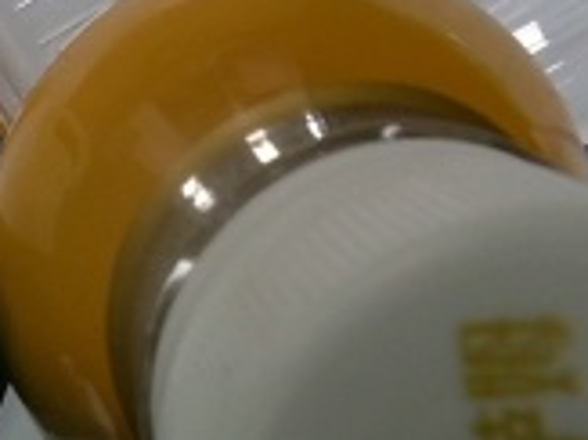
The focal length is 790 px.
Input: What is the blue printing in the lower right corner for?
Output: The printing there is yellowish rather than blue, and it is too blurry to read.
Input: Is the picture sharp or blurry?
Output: Blurry, with soft detail
Input: distance the spot at (19, 293) and the spot at (178, 99)
Answer in centimeters. Round it.
Output: Roughly 3 cm in a straight line.
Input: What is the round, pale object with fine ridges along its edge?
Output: It looks like the screw cap of a bottle.
Input: If I'm looking through this camera, how far away is the spot at (178, 99), in centimeters? Round it.
Output: Approximately 8 cm.
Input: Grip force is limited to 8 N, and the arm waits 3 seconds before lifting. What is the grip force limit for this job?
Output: 8 N
